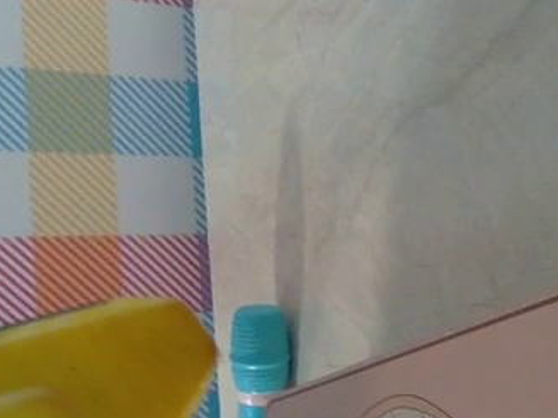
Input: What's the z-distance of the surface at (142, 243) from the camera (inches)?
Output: about 28.3 inches
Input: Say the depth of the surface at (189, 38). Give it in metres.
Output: about 0.789 metres
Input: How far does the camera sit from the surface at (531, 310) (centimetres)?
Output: about 17.6 centimetres
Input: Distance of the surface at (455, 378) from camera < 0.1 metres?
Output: no
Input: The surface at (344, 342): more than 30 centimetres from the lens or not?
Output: yes
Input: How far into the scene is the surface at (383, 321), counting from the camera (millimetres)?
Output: about 390 millimetres
